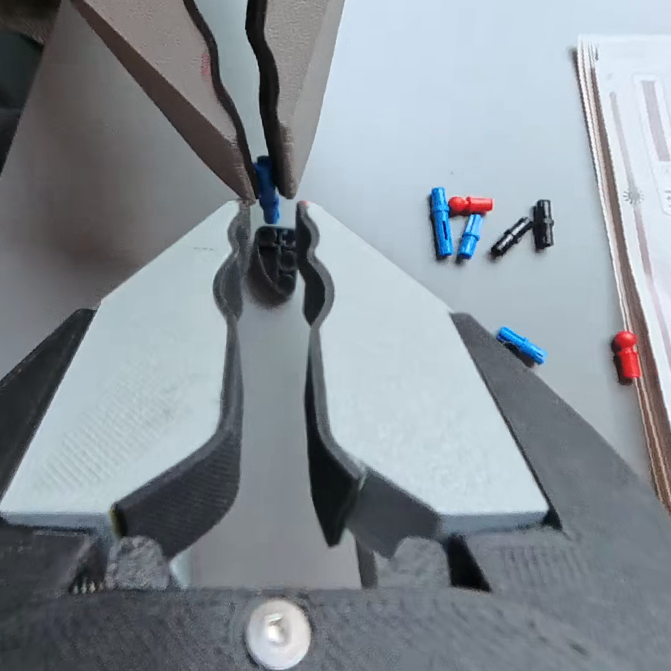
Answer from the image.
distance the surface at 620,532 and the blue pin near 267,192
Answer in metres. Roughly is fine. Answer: Close to 0.11 m.
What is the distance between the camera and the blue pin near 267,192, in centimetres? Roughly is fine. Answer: Close to 14 cm.
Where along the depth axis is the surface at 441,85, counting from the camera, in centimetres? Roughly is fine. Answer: 20 cm.
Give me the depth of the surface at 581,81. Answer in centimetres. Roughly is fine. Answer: Somewhere near 20 cm.
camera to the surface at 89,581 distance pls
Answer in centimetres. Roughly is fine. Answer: It's about 6 cm away.
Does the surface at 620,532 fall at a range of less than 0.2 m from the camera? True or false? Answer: true
